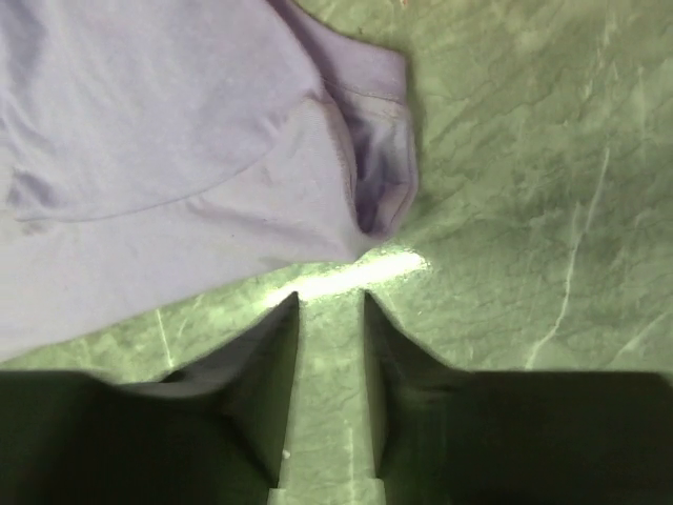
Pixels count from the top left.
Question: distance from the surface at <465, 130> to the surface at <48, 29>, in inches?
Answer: around 8.8 inches

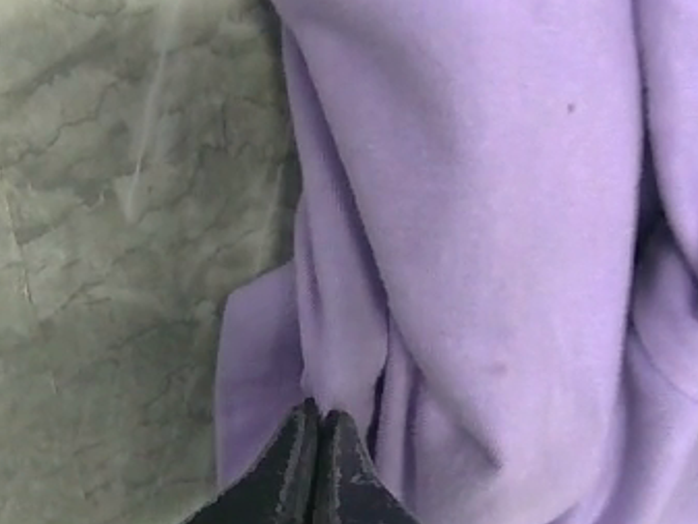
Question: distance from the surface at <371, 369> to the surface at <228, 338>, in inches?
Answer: around 1.2 inches

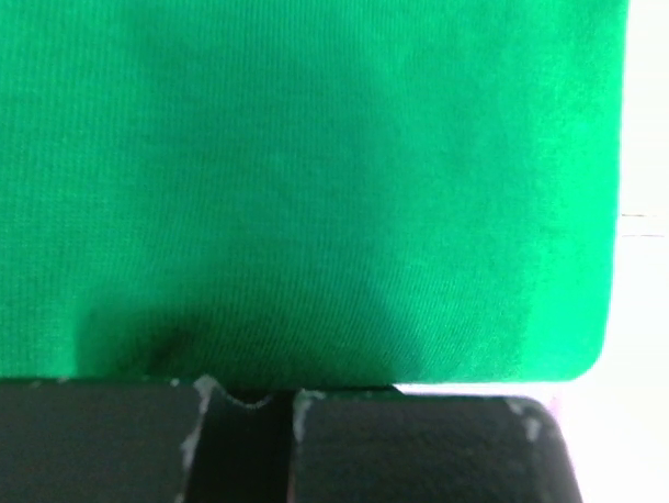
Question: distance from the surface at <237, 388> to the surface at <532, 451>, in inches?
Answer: around 2.0 inches

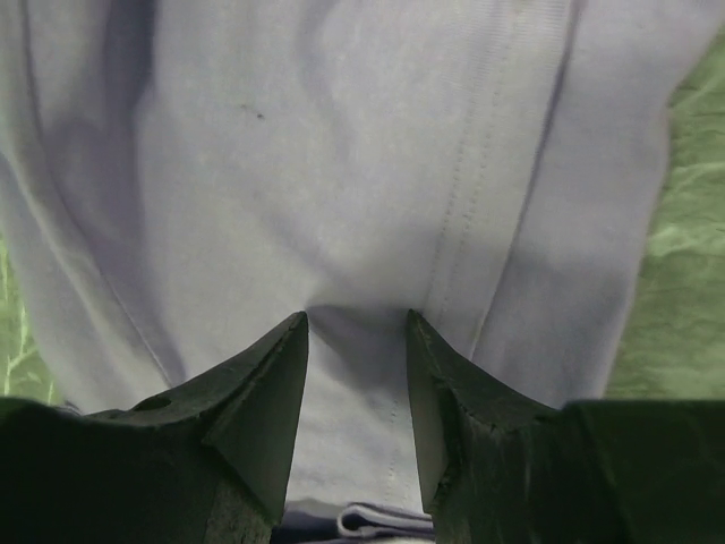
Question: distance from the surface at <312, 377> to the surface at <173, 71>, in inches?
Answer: around 4.8 inches

